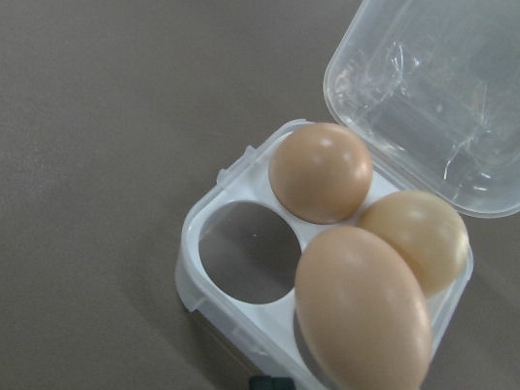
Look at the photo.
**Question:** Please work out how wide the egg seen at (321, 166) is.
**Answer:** Approximately 4.0 cm.

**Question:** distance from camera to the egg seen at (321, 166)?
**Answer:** It's about 17.6 cm away.

